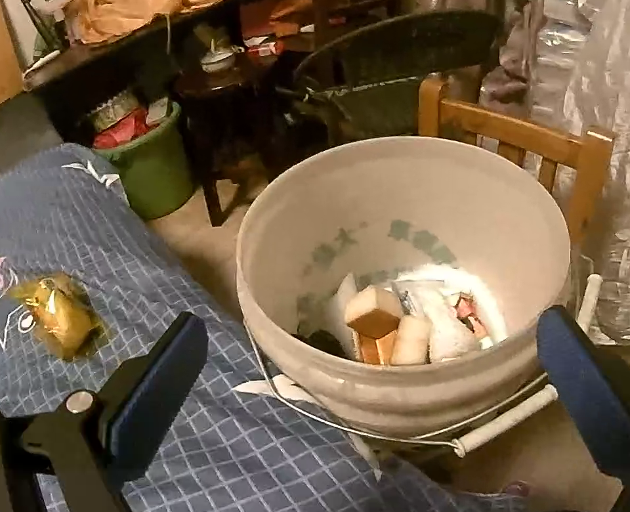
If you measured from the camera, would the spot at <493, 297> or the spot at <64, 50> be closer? The spot at <493, 297>
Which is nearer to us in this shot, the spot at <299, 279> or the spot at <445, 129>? The spot at <299, 279>
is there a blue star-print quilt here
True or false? True
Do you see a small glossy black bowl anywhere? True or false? False
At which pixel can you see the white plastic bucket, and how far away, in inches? <527, 231>, 12.2 inches
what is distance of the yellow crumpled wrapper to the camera 10.8 inches
